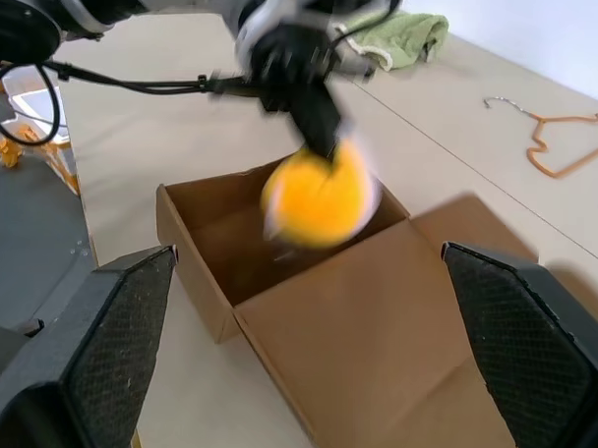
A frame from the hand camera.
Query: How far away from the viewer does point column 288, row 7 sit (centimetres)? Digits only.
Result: 23.1
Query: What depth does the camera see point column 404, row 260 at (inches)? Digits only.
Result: 9.6
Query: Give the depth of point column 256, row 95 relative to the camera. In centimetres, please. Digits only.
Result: 25.7
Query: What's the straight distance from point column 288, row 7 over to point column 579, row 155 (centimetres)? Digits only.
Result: 45.7
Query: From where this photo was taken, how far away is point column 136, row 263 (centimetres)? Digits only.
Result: 8.0
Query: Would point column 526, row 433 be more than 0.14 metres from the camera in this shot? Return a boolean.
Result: False
